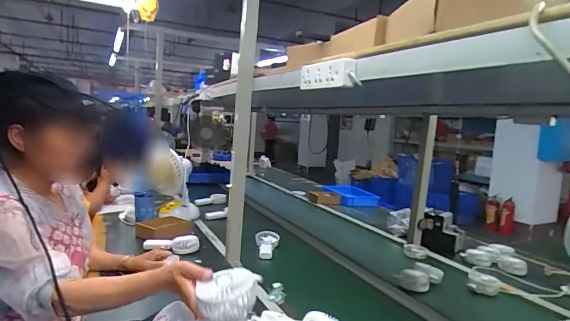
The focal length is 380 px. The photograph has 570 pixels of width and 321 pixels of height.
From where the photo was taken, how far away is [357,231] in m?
1.694

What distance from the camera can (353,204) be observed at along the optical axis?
2.121 metres

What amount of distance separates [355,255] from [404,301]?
55.5cm

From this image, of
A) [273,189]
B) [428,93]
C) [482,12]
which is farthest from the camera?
[273,189]

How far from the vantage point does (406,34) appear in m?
0.748

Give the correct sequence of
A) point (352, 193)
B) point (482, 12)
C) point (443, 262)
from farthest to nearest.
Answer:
point (352, 193) → point (443, 262) → point (482, 12)

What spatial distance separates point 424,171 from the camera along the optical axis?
153.5 centimetres

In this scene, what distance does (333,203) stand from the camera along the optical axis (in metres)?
2.128

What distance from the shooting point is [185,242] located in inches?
47.48

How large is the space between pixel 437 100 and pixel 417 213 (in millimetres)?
520

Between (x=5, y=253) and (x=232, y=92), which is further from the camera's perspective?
(x=232, y=92)

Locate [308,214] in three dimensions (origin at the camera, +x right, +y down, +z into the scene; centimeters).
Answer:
(12.2, 28.5, 198.8)

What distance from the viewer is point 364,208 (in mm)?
2099

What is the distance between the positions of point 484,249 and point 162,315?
1206mm

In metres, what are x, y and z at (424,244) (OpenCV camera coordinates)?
(0.548, 0.328, 1.491)

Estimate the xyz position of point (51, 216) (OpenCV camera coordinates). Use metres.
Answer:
(-0.503, 0.120, 0.817)

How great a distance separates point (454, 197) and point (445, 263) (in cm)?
38.9

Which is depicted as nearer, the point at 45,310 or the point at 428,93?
the point at 45,310

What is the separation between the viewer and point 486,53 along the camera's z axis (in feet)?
1.415

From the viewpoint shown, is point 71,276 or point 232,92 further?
point 232,92

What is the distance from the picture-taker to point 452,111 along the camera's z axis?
128.9cm

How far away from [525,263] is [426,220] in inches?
13.74

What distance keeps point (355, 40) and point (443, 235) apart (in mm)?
959
